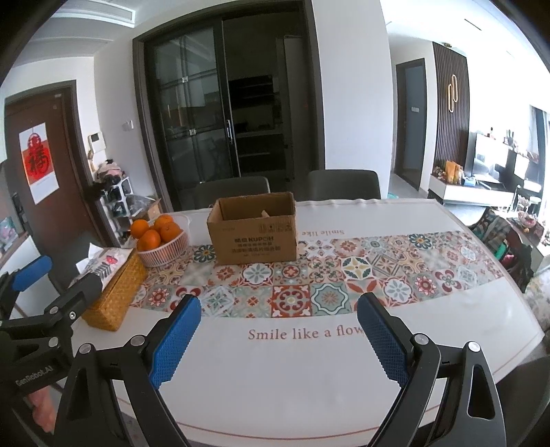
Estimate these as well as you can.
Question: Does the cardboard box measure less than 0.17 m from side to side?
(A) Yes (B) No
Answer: (B) No

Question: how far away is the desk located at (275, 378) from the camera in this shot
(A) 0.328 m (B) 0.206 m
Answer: (A) 0.328 m

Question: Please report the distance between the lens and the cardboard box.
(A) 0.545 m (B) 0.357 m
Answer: (A) 0.545 m

